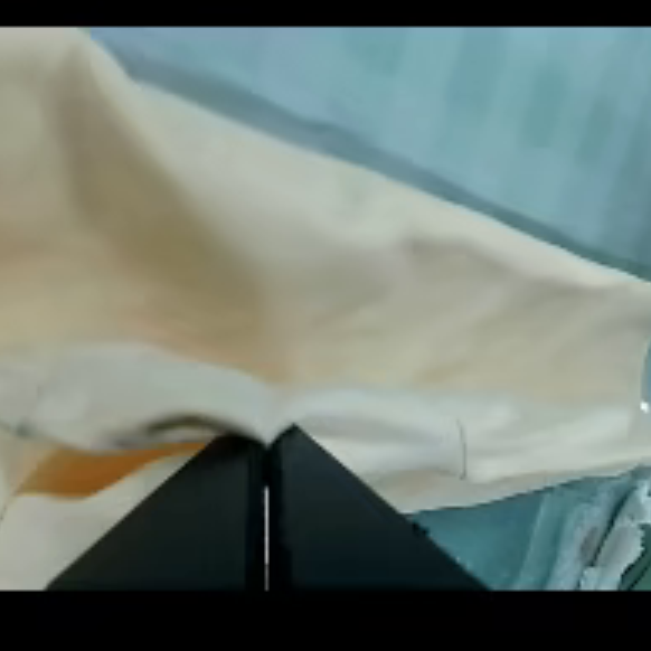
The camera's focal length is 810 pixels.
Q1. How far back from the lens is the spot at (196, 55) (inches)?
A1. Looks like 10.1 inches.

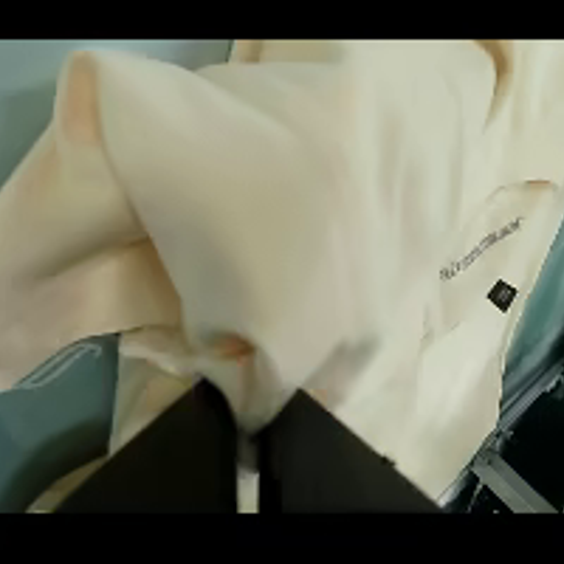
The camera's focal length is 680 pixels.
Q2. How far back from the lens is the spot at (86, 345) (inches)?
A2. Looks like 8.0 inches.

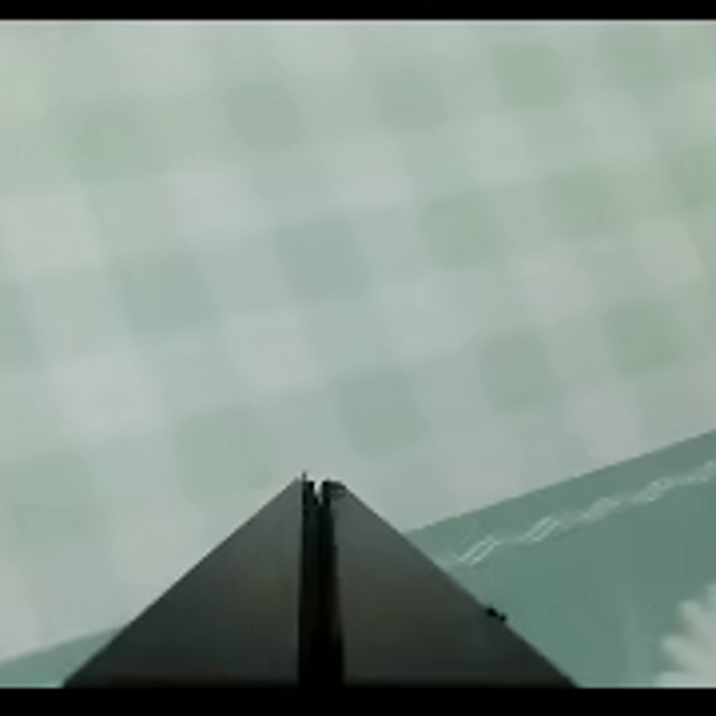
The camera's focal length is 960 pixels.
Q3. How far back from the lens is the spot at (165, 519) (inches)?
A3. Looks like 15.8 inches.

